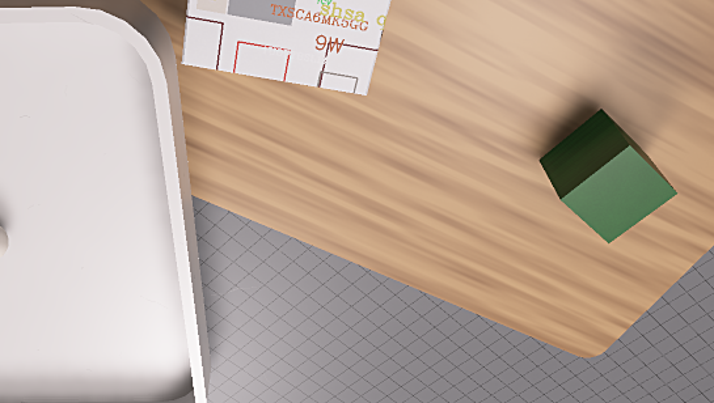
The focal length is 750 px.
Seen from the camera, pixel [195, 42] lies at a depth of 28.6 cm.
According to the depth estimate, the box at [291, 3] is 28.1 cm from the camera.
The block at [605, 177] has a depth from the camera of 33.0 cm.
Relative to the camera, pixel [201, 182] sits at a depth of 35.8 cm.
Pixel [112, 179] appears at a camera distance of 35.0 cm.
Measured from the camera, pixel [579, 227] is 38.7 cm away.
